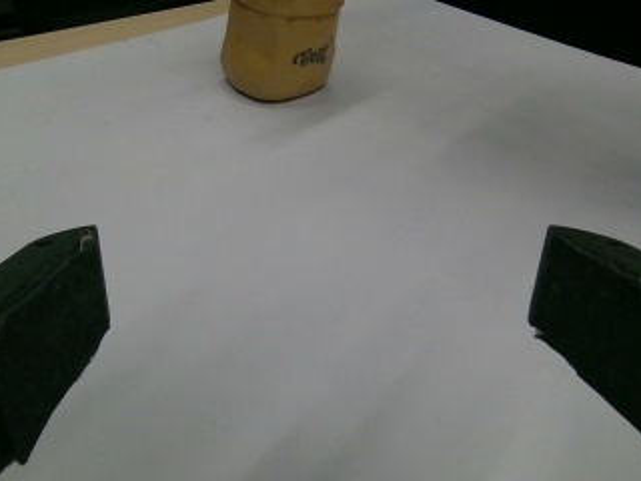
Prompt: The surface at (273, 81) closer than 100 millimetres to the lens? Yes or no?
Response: No

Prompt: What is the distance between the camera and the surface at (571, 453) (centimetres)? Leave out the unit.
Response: 16.1

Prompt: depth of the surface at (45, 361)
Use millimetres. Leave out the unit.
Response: 68

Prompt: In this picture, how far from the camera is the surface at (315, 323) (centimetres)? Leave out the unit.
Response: 18.2

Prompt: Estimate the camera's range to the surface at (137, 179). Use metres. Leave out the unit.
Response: 0.230

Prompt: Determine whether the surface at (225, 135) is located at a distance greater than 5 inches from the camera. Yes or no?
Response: Yes

